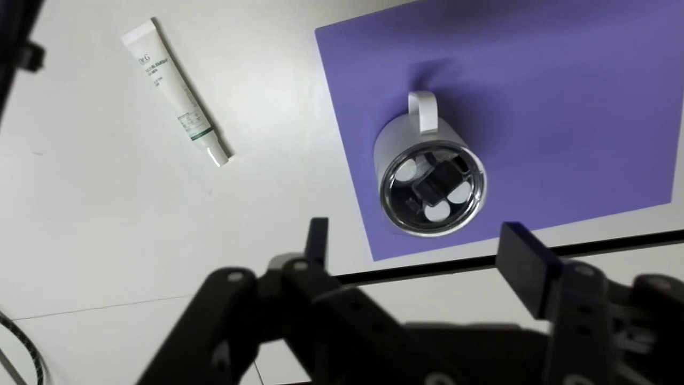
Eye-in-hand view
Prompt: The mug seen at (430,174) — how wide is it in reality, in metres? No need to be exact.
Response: Around 0.08 metres.

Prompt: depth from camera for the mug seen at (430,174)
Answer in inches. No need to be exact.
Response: Around 12 inches.

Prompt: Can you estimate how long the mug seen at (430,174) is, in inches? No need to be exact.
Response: Around 5 inches.

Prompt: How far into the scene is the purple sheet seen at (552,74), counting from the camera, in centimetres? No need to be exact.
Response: Around 37 centimetres.

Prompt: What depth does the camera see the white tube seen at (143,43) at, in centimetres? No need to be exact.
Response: Around 35 centimetres.

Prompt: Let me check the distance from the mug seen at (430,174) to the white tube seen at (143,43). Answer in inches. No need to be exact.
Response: Around 11 inches.

